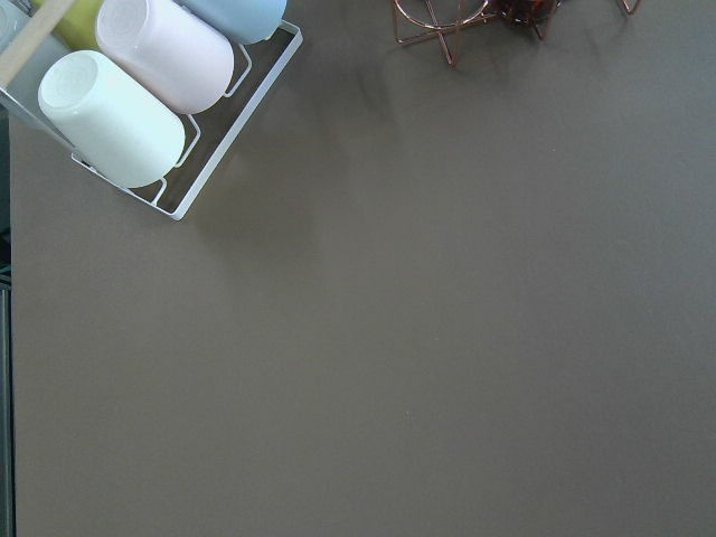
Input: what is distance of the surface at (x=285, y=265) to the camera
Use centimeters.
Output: Its depth is about 46.1 cm.
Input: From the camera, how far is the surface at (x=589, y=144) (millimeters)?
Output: 461 mm or so.
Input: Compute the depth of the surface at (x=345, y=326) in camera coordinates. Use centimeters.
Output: The camera is 44.1 cm from the surface at (x=345, y=326).
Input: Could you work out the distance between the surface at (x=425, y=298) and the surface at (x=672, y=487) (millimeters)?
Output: I'd say 230 mm.
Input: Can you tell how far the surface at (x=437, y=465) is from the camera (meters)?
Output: Estimated at 0.405 m.
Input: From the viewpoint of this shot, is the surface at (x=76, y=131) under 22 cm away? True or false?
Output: false
